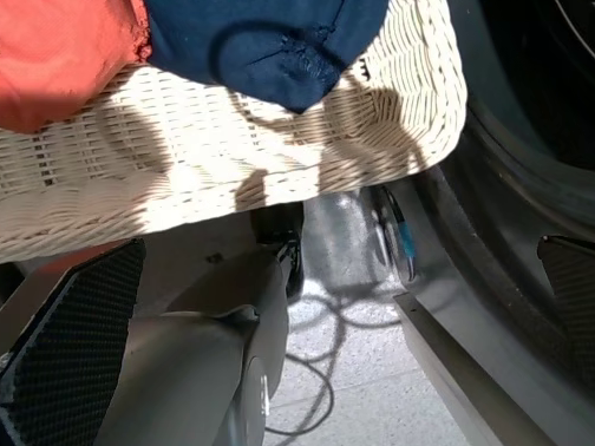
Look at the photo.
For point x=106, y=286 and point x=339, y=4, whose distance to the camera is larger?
point x=339, y=4

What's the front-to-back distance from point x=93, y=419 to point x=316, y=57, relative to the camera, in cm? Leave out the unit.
19.1

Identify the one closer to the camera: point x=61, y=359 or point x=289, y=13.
point x=61, y=359

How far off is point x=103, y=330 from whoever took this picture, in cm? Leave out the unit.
8.5

